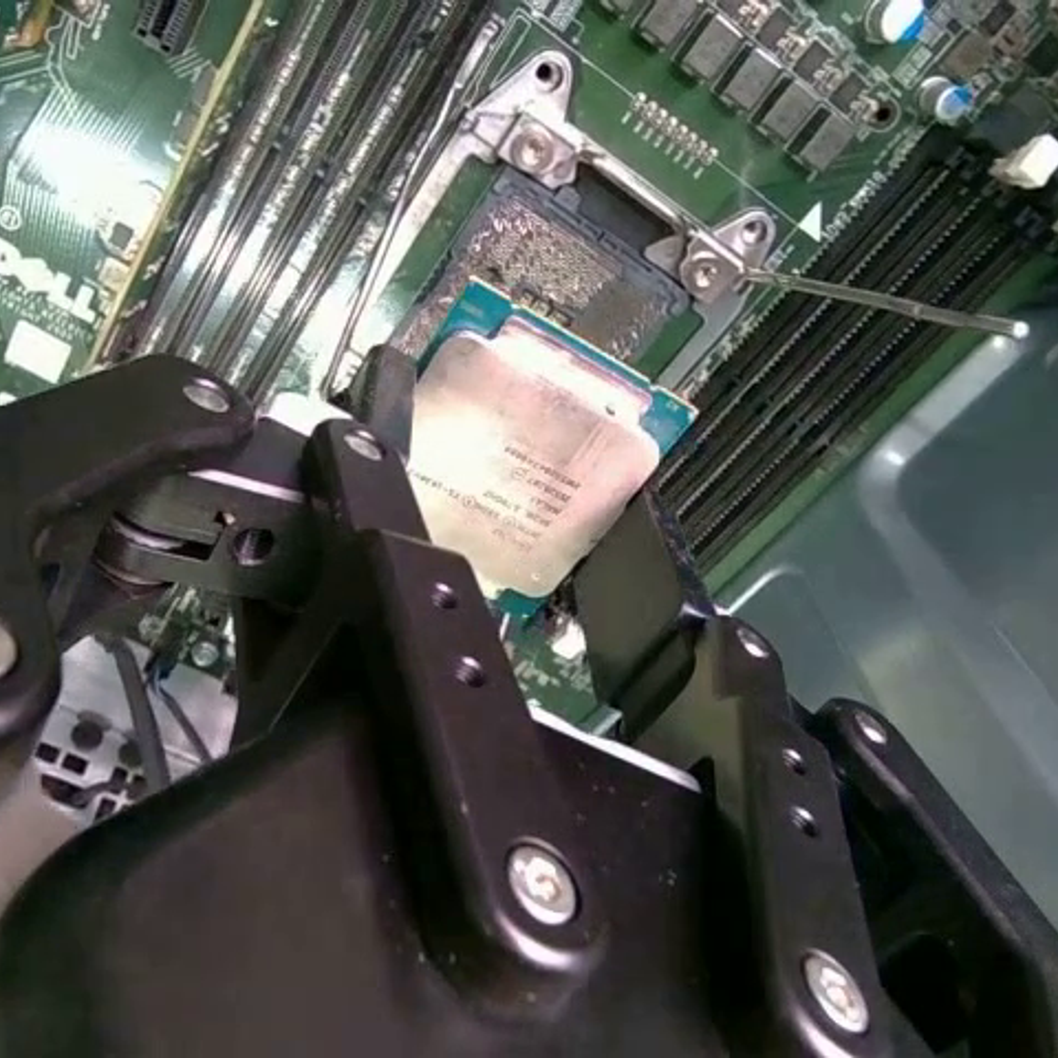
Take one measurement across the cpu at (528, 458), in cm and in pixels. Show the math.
True size ≈ 4.4 cm
Endpoints: (413, 388), (618, 513)
Size in the image = √((618 − 413)² + (513 − 388)²) = 240 px
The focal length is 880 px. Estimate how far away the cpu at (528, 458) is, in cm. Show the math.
Distance from the camera = focal length × true size / size in the image = 880 × 4.4 / 240 = 16.1 cm
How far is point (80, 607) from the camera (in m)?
0.098
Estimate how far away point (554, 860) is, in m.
0.067
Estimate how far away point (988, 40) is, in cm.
17.0
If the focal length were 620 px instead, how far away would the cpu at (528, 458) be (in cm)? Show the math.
Distance from the camera = focal length × true size / size in the image = 620 × 4.4 / 240 = 11.4 cm
